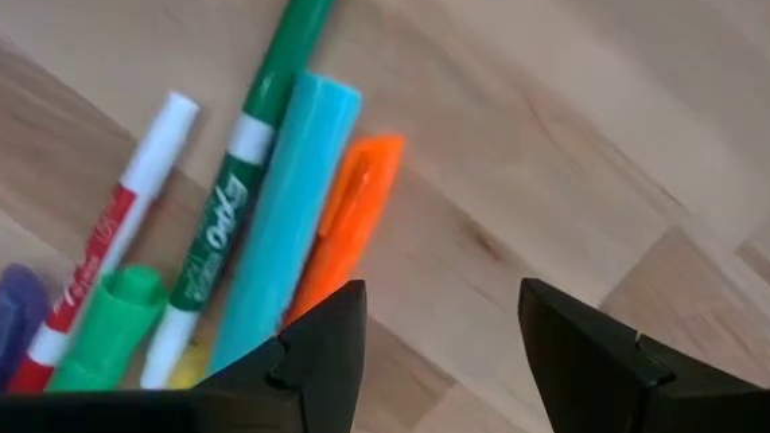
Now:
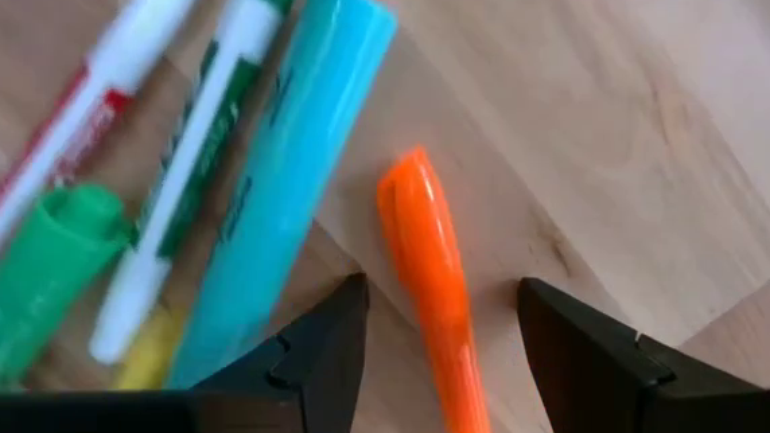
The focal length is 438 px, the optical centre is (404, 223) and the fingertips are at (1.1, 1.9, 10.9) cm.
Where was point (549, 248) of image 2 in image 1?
[474, 240]
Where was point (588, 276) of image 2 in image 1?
[515, 259]
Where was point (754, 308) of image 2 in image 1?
[659, 257]
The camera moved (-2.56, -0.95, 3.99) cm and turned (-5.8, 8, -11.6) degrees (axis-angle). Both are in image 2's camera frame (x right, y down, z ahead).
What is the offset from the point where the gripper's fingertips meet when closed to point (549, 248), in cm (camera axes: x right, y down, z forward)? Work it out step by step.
Same point in image 1: (474, 240)
Lens distortion: small
With the camera's turn undone = (474, 240) rotated by (5.8, -8, 11.6) degrees = (412, 203)
Shift in x = 412 − 549 = -137 px
Pixels from centre = 412 − 404 = 8 px
Depth = (focal length × move right − pixels from centre × move ahead) ÷ shift = (438 × (-2.56) − 8 × 3.99) ÷ (-137) = (-1121.28 − 31.92) ÷ (-137) = -1153.2 ÷ (-137) = 8.4 cm
Right of the camera = (x − centre x) × depth ÷ focal length = (549 − 404) × 8.4 ÷ 438 = 2.8 cm
Down from the camera = (y − centre y) × depth ÷ focal length = (248 − 223) × 8.4 ÷ 438 = 0.5 cm
From the fingertips = (right, down, depth) − fingertips = (2.8, 0.5, 8.4) − (1.1, 1.9, 10.9) = (1.7, -1.4, -2.5) cm
If I closed now, would that point be between the fingertips? no
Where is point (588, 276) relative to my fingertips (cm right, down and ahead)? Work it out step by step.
Same point in image 1: (515, 259)
Lens distortion: small
With the camera's turn undone = (515, 259) rotated by (5.8, -8, 11.6) degrees = (447, 229)
Shift in x = 447 − 588 = -141 px
Pixels from centre = 447 − 404 = 43 px
Depth = (focal length × move right − pixels from centre × move ahead) ÷ shift = (438 × (-2.56) − 43 × 3.99) ÷ (-141) = (-1121.28 − 171.57) ÷ (-141) = -1292.85 ÷ (-141) = 9.2 cm
Right of the camera = (x − centre x) × depth ÷ focal length = (588 − 404) × 9.2 ÷ 438 = 3.9 cm
Down from the camera = (y − centre y) × depth ÷ focal length = (276 − 223) × 9.2 ÷ 438 = 1.1 cm
From the fingertips = (right, down, depth) − fingertips = (3.9, 1.1, 9.2) − (1.1, 1.9, 10.9) = (2.8, -0.8, -1.7) cm
If I closed now, would that point be between the fingertips? maybe
